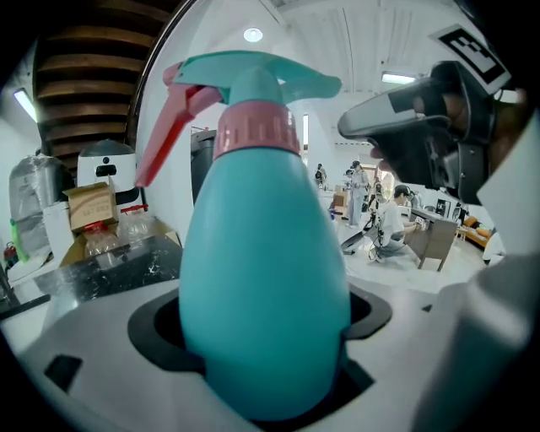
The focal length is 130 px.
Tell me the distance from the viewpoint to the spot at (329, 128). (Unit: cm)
~326.2 cm

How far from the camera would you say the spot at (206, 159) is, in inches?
~28.3 in

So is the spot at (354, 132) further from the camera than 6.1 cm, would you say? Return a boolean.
True

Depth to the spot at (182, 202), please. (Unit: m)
~0.513 m

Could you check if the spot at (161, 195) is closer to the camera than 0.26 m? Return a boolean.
False

